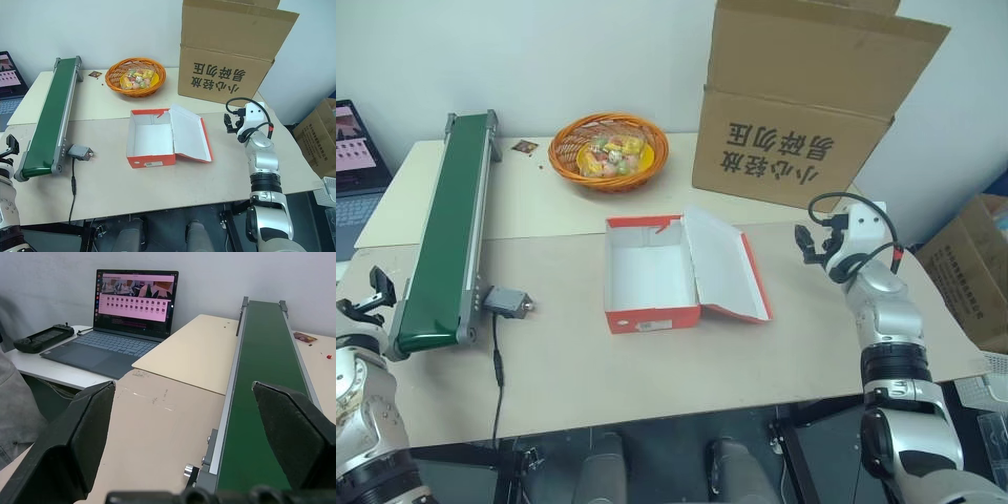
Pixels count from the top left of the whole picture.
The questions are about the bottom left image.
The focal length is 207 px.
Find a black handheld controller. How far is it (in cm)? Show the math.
Location: (45, 335)
Edges: (18, 349), (72, 328)
Size in pixels = sqrt((72 - 18)^2 + (349 - 328)^2) = 58 px
Real size: about 19.6 cm
Depth = focal length * real size / size in pixels = 207 * 19.6 / 58 = 70.0 cm
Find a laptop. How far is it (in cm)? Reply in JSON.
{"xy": [128, 315], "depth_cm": 74.8}
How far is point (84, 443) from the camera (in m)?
0.07
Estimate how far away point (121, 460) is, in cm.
21.9
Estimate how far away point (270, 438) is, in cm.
8.8
